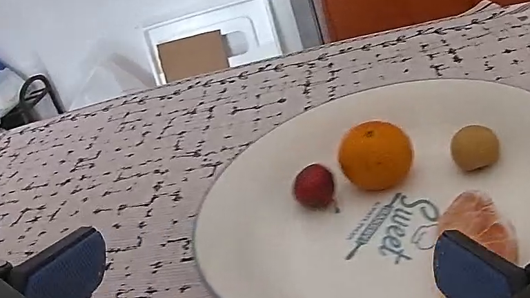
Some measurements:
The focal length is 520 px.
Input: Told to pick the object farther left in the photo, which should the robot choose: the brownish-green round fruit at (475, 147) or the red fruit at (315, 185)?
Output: the red fruit
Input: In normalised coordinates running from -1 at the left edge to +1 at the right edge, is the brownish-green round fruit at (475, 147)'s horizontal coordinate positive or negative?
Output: positive
